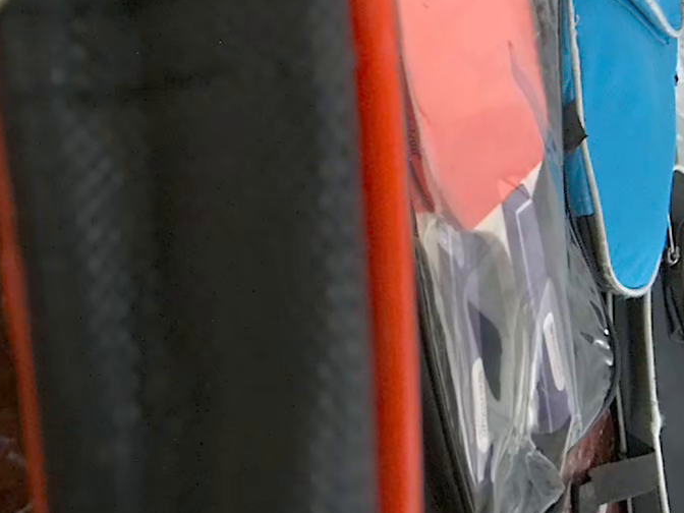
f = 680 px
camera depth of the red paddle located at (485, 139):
29.2 centimetres
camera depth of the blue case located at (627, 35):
42.5 centimetres
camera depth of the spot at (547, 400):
33.3 centimetres
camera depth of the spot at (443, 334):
27.0 centimetres
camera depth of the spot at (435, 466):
27.6 centimetres
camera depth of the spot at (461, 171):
27.8 centimetres
